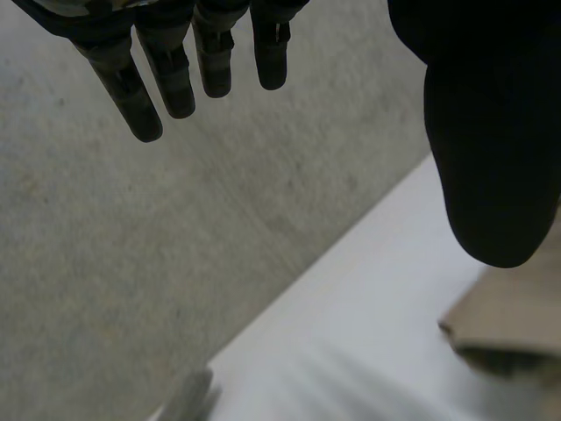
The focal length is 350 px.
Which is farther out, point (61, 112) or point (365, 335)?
point (61, 112)

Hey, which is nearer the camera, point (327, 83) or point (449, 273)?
point (449, 273)

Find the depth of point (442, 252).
0.41 m

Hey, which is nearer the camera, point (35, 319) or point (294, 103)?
point (35, 319)

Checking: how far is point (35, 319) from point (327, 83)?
0.67 m

